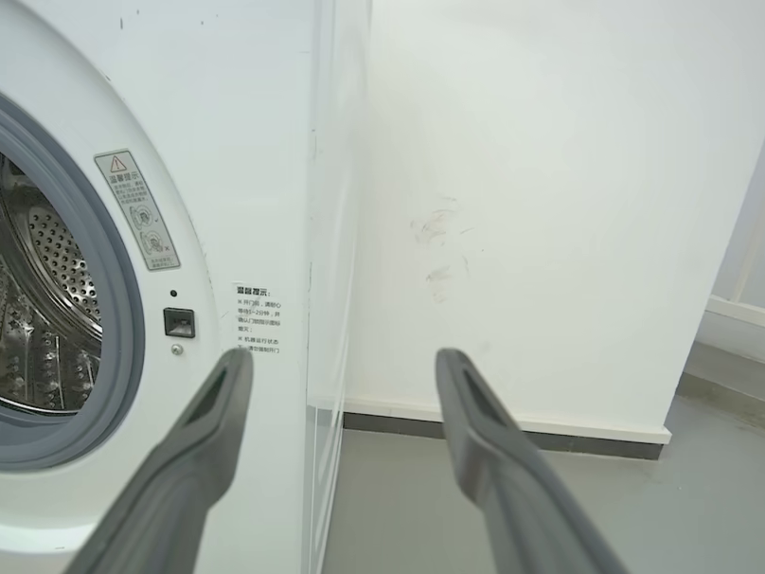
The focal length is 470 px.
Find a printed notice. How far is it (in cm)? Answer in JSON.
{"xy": [115, 164], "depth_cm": 30.8}
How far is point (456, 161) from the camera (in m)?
0.835
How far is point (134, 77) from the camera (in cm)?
26.8
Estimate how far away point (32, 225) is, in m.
0.732
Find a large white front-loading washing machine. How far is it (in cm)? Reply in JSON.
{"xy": [47, 183], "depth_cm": 31.5}
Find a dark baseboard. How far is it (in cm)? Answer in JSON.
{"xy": [363, 422], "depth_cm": 107.4}
